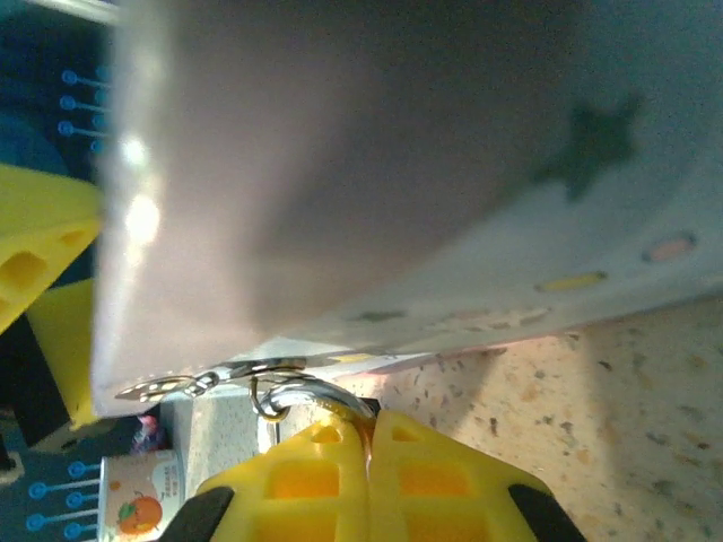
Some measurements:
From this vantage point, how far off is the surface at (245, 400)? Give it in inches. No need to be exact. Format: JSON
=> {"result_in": 10}
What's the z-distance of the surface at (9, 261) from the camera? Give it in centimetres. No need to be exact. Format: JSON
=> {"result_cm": 11}
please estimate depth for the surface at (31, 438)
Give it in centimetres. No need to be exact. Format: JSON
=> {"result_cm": 15}
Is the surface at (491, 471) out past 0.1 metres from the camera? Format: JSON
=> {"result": false}
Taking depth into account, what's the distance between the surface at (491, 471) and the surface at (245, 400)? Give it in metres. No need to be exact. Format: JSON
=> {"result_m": 0.20}
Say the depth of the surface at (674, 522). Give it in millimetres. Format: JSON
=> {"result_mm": 64}
